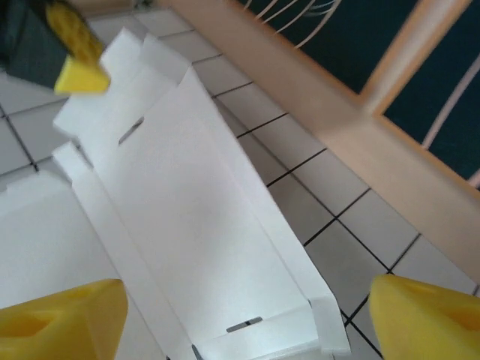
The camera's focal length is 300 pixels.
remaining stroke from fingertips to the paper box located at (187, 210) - 5.8 in
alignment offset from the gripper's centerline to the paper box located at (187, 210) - Left: 1.8 in / down: 2.4 in
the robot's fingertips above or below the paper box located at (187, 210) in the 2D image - Below
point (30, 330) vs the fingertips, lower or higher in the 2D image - Lower
